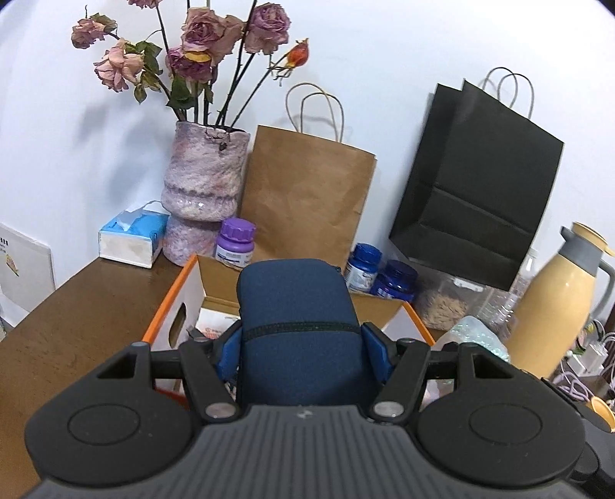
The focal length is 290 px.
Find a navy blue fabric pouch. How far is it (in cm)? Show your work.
Position in the image: (296, 303)
Edge pixels: (241, 334), (361, 331)
Size in the image = √((361 - 241)² + (334 - 331)²) = 120 px
Actual size ≈ 5.6 cm
Depth = focal length × actual size / size in the image = 290 × 5.6 / 120 = 13.5 cm
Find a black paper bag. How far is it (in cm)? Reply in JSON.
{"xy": [473, 184], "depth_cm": 40.6}
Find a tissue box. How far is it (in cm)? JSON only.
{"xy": [131, 238], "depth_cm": 39.5}
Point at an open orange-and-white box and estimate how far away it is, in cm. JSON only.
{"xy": [173, 307], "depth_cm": 27.5}
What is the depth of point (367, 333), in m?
0.127
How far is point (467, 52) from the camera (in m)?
0.396
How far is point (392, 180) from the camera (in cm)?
51.6
